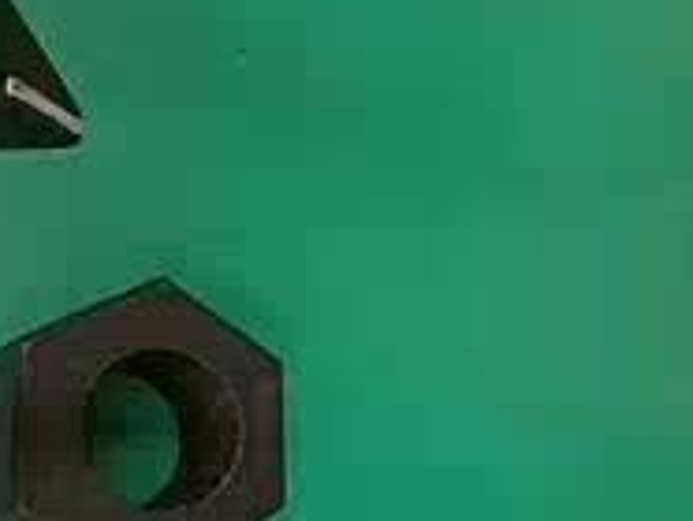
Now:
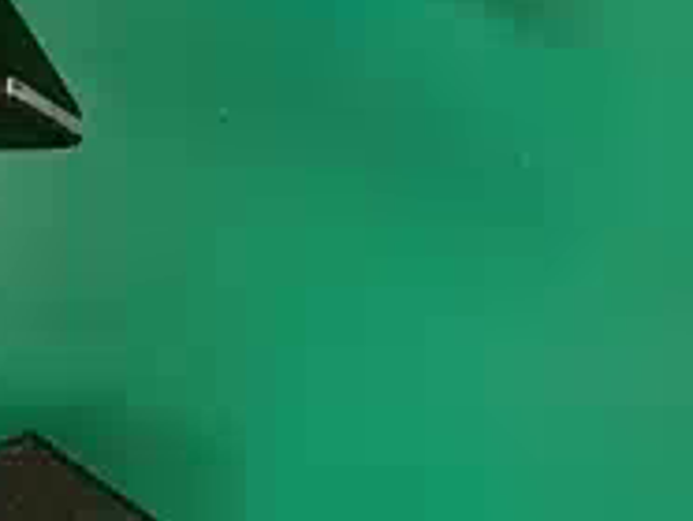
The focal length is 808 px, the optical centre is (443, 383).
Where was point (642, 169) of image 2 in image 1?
[569, 80]
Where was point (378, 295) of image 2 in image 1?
[373, 191]
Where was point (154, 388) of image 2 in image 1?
[217, 267]
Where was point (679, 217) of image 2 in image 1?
[604, 119]
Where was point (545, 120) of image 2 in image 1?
[488, 43]
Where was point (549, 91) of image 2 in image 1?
[488, 18]
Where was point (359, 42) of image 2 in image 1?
out of view
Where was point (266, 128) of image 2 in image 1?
[273, 59]
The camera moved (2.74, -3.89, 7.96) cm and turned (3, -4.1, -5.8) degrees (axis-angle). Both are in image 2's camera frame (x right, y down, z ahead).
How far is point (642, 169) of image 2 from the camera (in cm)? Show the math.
In image 1: (569, 80)
Lens distortion: small
Without the rotation = (569, 80) rotated by (-3, 4.1, 5.8) degrees = (654, 140)
Shift in y = 140 − 169 = -29 px
Pixels from centre = 140 − 383 = -243 px
Depth = (focal length × move down − pixels from centre × move ahead) ÷ shift = (808 × (-3.89) − (-243) × 7.96) ÷ (-29) = (-3143.12 − (-1934.28)) ÷ (-29) = -1208.84 ÷ (-29) = 41.7 cm
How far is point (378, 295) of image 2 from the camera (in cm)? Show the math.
In image 1: (373, 191)
Lens distortion: small
Without the rotation = (373, 191) rotated by (-3, 4.1, 5.8) degrees = (449, 233)
Shift in x = 449 − 378 = 71 px
Pixels from centre = 449 − 443 = 6 px
Depth = (focal length × move right − pixels from centre × move ahead) ÷ shift = (808 × 2.74 − 6 × 7.96) ÷ 71 = (2213.92 − 47.76) ÷ 71 = 2166.16 ÷ 71 = 30.5 cm
